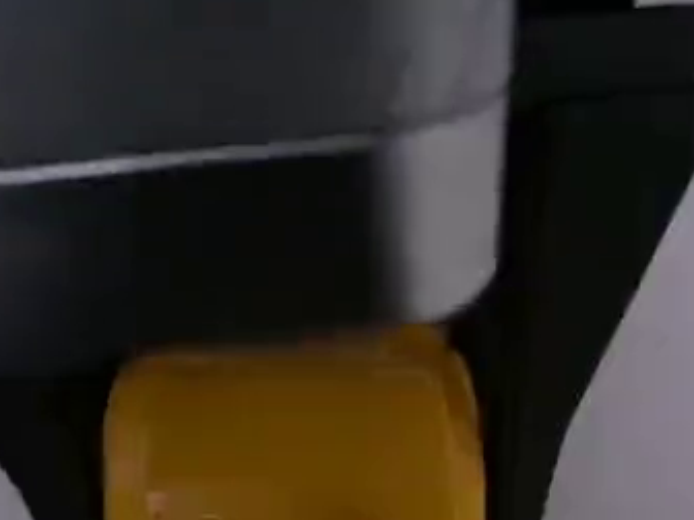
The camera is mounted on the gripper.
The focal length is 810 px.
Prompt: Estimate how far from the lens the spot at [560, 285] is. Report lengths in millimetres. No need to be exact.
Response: Roughly 98 mm

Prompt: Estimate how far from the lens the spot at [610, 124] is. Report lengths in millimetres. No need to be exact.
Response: Roughly 90 mm

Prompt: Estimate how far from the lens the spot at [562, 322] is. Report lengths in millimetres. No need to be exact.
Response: Roughly 101 mm

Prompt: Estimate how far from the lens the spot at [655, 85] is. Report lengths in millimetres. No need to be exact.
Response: Roughly 90 mm

